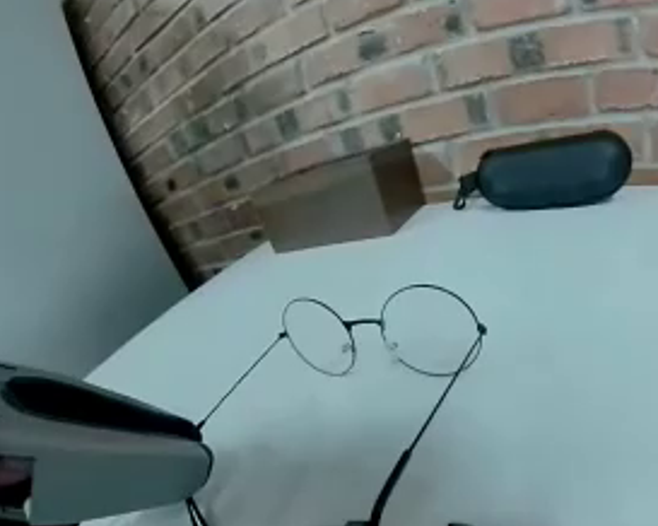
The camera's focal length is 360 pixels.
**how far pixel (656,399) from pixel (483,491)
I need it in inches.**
3.7 inches.

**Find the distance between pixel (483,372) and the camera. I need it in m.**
0.178 metres.

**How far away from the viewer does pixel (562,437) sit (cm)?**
12.2 centimetres.

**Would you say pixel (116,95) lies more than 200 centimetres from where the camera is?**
No.

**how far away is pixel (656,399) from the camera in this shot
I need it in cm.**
11.4 centimetres.

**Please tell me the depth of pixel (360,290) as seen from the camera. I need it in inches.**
13.1 inches.

